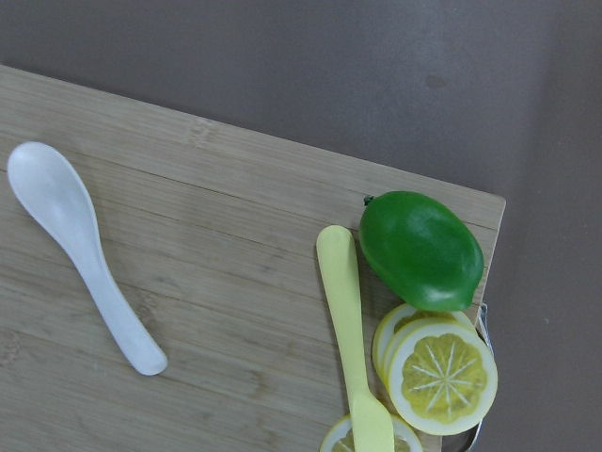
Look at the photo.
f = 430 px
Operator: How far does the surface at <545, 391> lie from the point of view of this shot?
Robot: 26.0 cm.
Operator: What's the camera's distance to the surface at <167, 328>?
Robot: 25.6 cm.
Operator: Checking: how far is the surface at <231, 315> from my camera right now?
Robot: 25.6 cm.
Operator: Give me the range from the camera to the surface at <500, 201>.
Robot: 25.4 cm.
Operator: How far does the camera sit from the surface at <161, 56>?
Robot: 28.4 cm.
